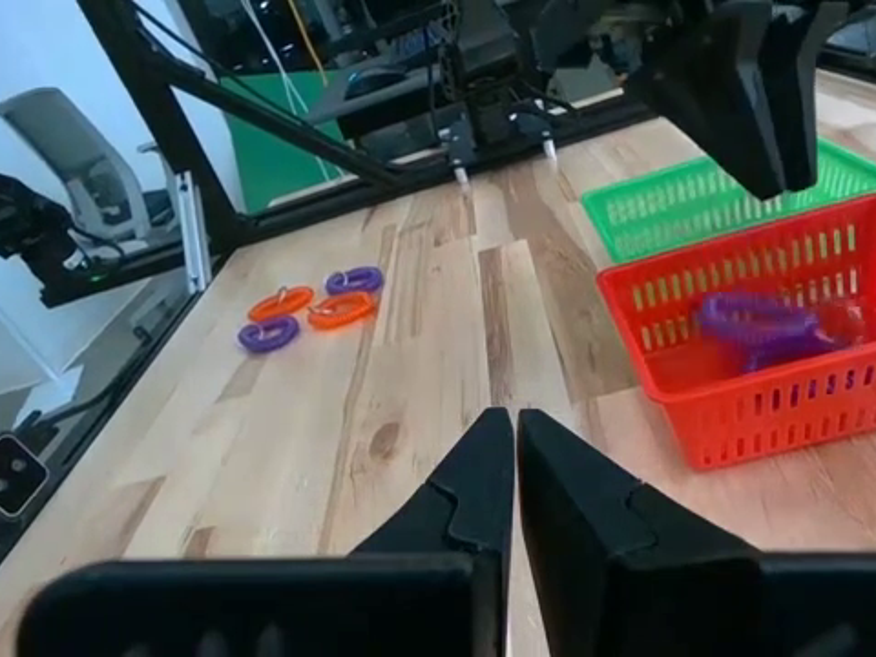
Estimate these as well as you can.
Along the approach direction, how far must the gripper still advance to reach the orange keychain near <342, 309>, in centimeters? Looks like 39.1 cm.
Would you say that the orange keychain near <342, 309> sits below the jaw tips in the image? No.
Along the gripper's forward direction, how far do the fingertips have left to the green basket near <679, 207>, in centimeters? 30.9 cm along the approach axis.
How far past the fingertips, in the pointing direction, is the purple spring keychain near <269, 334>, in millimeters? About 386 mm, forward only.
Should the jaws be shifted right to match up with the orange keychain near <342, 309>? No
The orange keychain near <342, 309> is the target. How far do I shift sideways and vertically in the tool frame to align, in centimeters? It's 11.2 cm left and 10.7 cm down.
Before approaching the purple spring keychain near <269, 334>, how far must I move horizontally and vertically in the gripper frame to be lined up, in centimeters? Move 17.7 cm left and 12.9 cm down.
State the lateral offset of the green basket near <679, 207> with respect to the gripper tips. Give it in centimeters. It's 13.9 cm right.
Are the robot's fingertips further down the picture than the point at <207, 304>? Yes.
